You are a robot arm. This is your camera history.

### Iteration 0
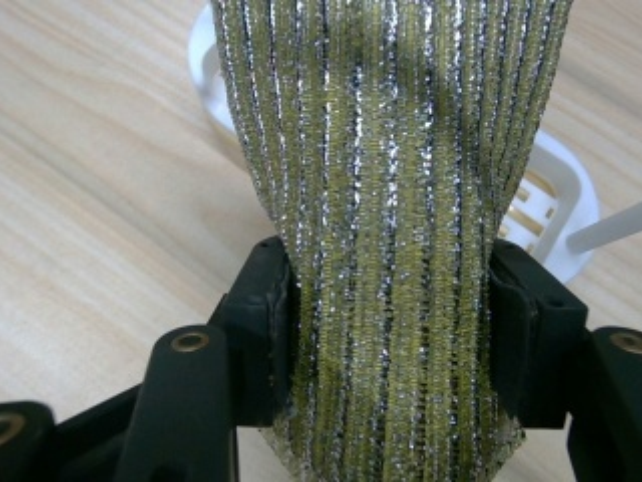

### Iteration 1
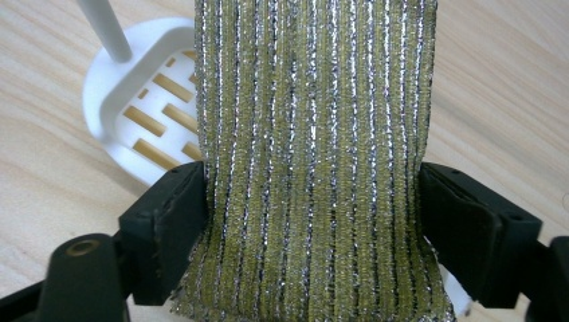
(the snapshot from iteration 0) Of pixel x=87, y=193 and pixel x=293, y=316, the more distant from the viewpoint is pixel x=87, y=193.
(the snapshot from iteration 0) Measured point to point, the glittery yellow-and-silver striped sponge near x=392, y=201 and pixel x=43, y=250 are 15.4 cm apart.
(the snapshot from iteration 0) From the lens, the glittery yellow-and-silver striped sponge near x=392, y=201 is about 7.5 cm away.
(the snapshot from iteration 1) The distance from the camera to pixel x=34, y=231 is 11.0 cm.
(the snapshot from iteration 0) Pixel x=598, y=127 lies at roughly 19.0 cm from the camera.
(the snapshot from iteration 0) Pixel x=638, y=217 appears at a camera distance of 11.6 cm.
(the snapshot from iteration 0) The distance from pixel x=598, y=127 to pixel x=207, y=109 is 17.0 cm.
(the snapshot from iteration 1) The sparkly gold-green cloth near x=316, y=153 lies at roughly 8.2 cm from the camera.
